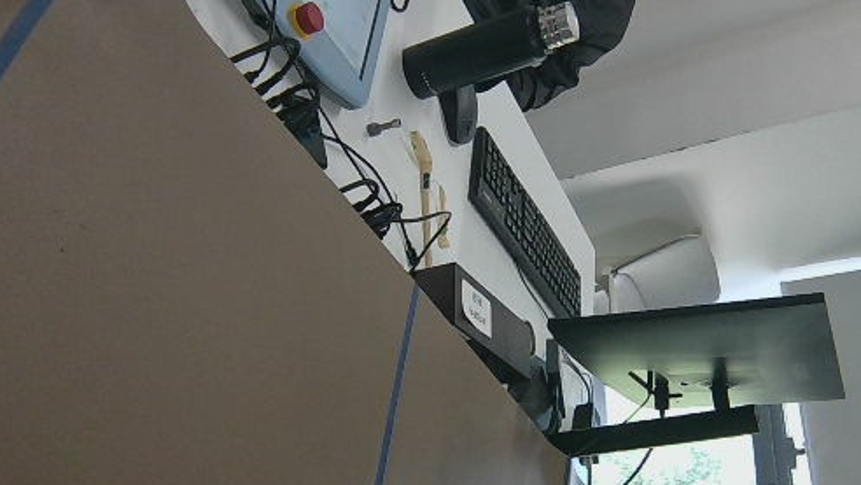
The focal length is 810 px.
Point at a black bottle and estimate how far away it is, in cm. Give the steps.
Pixel: (489, 49)
Edges: (406, 77), (577, 20)
Apparent size = √((577 − 406)² + (77 − 20)²) = 180 px
Real size ≈ 23.1 cm
Depth = focal length × real size / apparent size = 810 × 23.1 / 180 = 104.0 cm
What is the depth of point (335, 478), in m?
0.613
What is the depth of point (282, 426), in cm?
56.8
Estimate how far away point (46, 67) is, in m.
0.438
